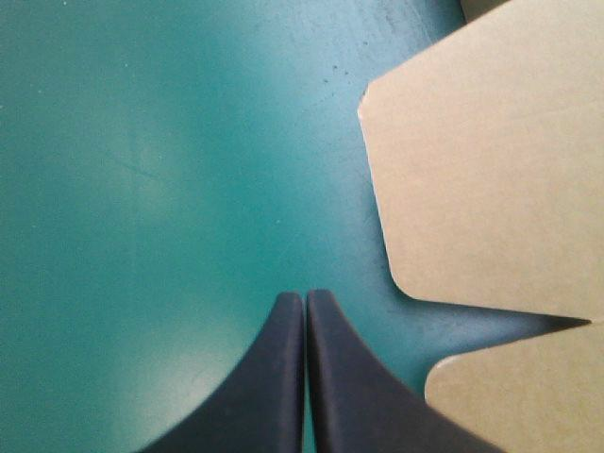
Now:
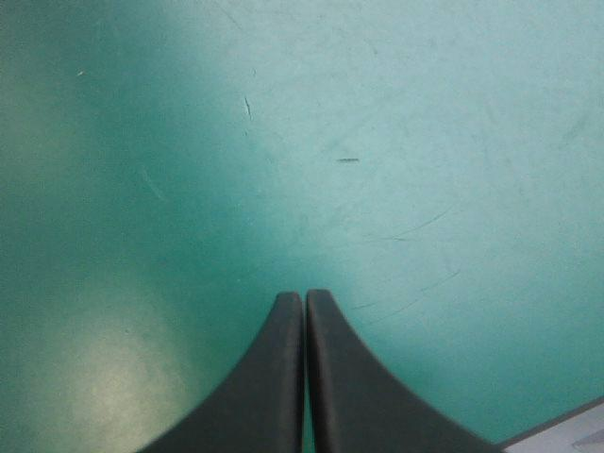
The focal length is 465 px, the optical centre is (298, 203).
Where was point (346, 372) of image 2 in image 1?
on the gripper
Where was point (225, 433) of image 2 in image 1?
on the gripper
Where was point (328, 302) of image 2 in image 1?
on the gripper
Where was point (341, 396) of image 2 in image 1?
on the gripper
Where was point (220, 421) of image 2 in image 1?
on the gripper
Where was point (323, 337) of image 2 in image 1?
on the gripper
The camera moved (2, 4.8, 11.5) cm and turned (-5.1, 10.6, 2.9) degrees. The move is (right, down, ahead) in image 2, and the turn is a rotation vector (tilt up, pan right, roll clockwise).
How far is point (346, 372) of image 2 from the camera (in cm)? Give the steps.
Same point in image 1: it moves with the camera, so can't triangulate
Estimated depth ≈ 7.9 cm
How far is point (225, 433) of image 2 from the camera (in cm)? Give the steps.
Same point in image 1: it moves with the camera, so can't triangulate
Estimated depth ≈ 6.2 cm
